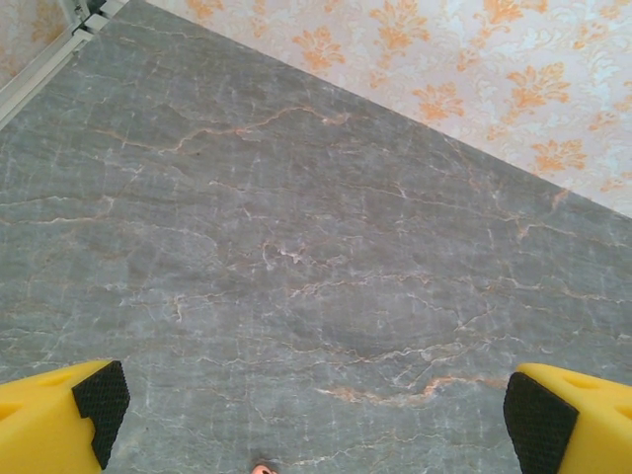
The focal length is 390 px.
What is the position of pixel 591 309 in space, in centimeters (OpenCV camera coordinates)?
(28.7, 7.3, 39.5)

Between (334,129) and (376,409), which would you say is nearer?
(376,409)

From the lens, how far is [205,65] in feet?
1.406

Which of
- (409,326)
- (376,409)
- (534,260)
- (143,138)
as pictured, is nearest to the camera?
(376,409)

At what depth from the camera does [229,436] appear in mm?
293

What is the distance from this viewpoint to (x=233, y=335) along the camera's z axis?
322 millimetres

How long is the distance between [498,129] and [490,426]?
0.298m

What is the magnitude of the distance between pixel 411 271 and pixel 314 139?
17.0cm

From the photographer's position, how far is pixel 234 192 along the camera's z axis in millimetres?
374

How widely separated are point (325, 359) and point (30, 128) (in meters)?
0.347

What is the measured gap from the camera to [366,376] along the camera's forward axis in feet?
1.078

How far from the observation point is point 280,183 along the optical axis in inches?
15.24

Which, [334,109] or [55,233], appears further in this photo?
[334,109]

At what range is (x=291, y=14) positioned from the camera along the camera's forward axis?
1.305ft

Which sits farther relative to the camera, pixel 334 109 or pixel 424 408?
pixel 334 109

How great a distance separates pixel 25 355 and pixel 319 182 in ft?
0.942

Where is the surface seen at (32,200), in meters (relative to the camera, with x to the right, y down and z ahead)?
(-0.244, -0.032, 0.336)

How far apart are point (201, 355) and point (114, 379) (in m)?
0.233

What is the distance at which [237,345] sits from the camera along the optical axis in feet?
1.050

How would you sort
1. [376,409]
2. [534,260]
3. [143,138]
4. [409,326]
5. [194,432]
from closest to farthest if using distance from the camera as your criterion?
1. [194,432]
2. [376,409]
3. [409,326]
4. [143,138]
5. [534,260]

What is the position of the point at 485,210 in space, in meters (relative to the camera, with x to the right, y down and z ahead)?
(0.189, -0.029, 0.419)

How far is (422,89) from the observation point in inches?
16.32

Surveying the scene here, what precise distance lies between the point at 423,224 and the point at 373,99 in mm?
161
